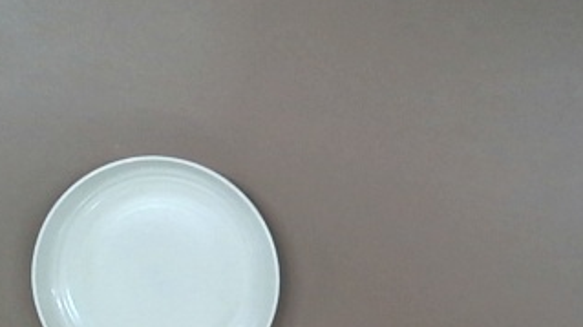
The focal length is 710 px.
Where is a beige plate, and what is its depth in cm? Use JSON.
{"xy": [156, 276], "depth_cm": 58.6}
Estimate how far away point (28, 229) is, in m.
0.587
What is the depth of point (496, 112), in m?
0.574
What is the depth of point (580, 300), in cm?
59.4
